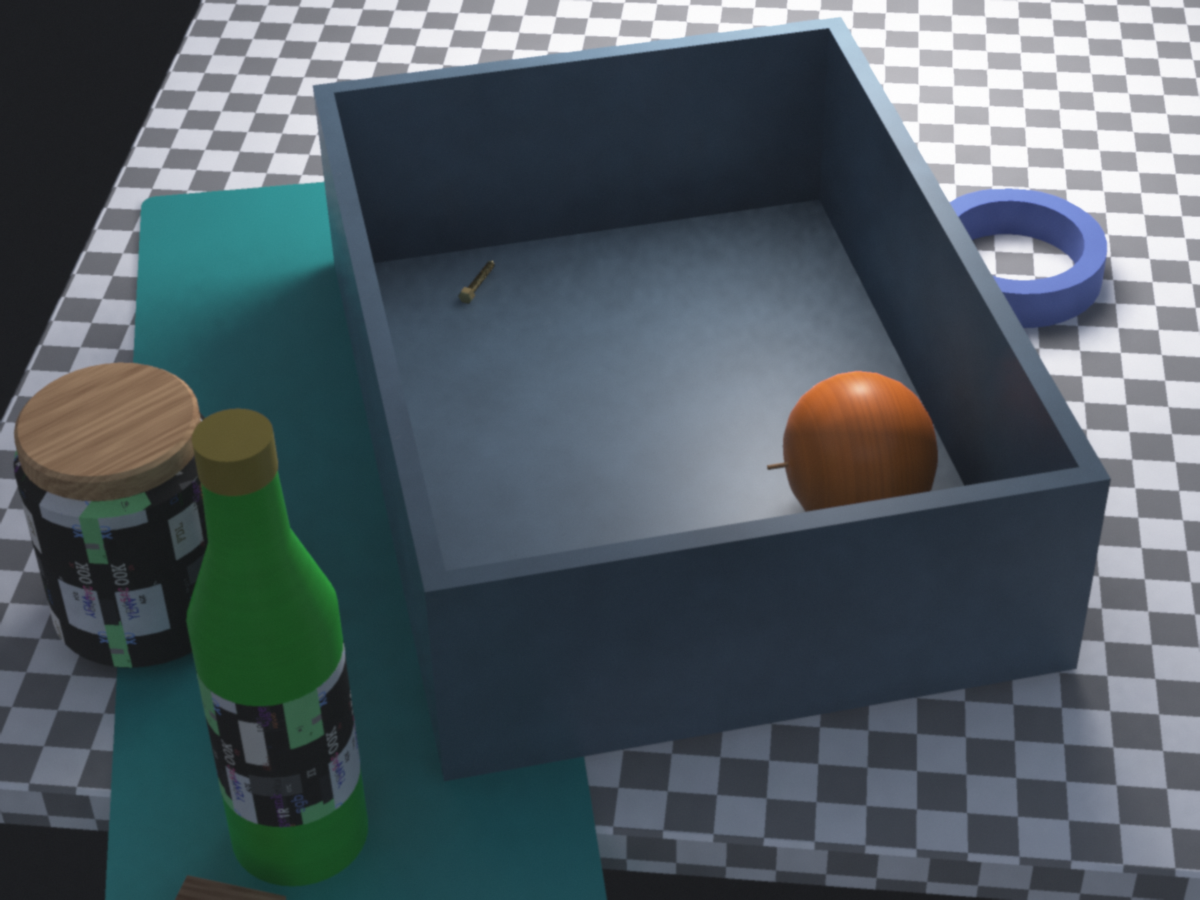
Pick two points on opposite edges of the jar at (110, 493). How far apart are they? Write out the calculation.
Physical span ≈ 14.2 cm
Edge pixels: (107, 363), (114, 666)
Apparent span = √((114 - 107)² + (666 - 363)²) = 303 px
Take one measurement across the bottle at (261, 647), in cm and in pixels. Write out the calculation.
Physical span ≈ 5.9 cm
Edge pixels: (194, 661), (341, 632)
Apparent span = √((341 - 194)² + (661 - 632)²) = 150 px
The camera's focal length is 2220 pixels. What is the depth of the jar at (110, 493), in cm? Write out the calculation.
Depth = focal length · physical span / apparent span = 2220 · 14.2 / 303 = 104.0 cm
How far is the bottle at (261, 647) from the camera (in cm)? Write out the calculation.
Depth = focal length · physical span / apparent span = 2220 · 5.9 / 150 = 87.3 cm
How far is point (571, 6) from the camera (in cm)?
150.3
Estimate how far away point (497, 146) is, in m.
1.247
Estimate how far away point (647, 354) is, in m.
1.214
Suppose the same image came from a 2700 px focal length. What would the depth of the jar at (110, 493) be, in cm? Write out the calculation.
Depth = focal length · physical span / apparent span = 2700 · 14.2 / 303 = 126.5 cm
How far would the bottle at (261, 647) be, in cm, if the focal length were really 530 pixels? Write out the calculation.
Depth = focal length · physical span / apparent span = 530 · 5.9 / 150 = 20.8 cm
